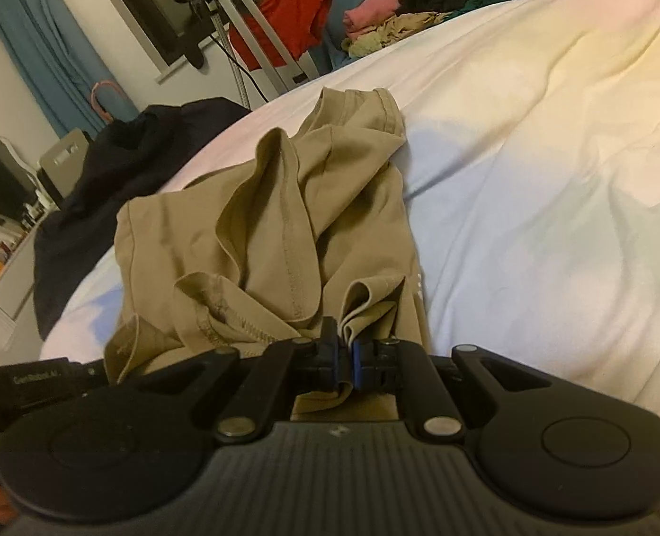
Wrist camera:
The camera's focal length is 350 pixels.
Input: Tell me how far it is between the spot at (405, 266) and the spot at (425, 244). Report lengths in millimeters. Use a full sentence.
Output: The distance of the spot at (405, 266) from the spot at (425, 244) is about 32 mm.
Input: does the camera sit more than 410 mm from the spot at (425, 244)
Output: no
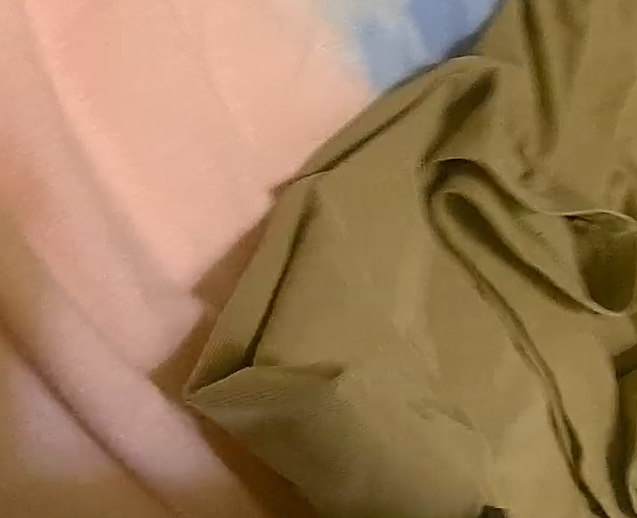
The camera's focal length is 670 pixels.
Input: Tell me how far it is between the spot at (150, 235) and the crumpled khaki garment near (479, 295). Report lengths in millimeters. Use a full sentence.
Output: The distance of the spot at (150, 235) from the crumpled khaki garment near (479, 295) is about 104 mm.
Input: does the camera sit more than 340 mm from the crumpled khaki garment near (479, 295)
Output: no
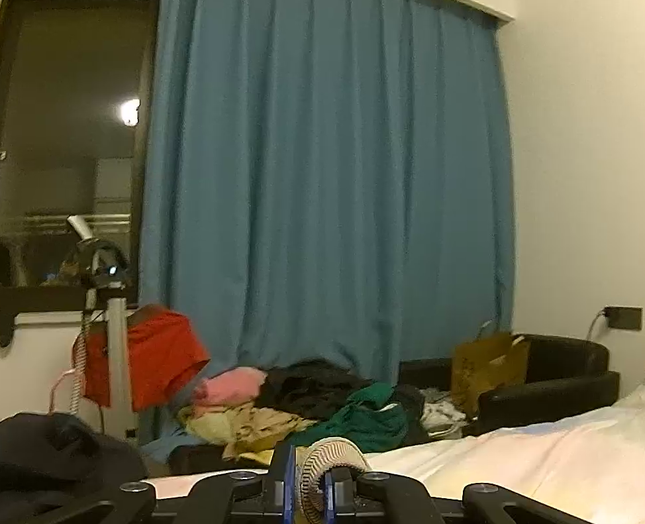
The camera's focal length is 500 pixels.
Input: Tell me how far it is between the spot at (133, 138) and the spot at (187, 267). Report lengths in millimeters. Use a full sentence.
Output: The distance of the spot at (133, 138) from the spot at (187, 267) is about 678 mm.
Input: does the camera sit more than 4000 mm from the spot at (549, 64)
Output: no
